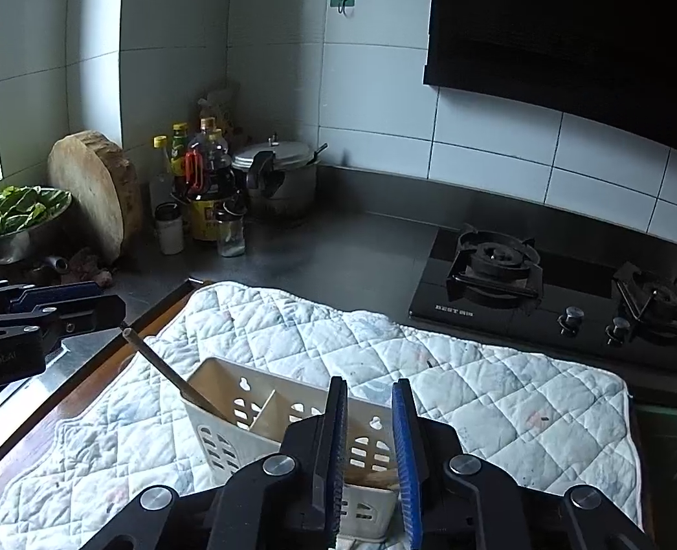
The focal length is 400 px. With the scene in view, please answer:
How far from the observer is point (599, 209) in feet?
2.976

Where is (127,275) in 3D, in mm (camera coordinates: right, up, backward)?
(-454, 1, -774)

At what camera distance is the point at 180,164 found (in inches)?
35.73

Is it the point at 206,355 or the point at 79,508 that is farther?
the point at 206,355

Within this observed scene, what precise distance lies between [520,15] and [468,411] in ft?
2.772

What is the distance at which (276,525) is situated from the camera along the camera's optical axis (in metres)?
0.064

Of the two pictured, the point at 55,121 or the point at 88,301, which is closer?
the point at 88,301

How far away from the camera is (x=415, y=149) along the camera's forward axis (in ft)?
3.394

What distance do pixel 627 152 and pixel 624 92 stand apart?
182 mm

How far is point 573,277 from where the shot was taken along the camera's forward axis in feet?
2.843

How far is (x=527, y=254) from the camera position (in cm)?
81.9

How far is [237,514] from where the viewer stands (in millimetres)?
62

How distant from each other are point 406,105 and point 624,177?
2.053 feet

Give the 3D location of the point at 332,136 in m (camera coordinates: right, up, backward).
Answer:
(-0.019, 0.399, -1.100)

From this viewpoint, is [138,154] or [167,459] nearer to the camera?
[167,459]

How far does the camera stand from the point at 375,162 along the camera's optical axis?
3.576ft

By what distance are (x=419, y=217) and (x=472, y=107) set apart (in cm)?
33.8
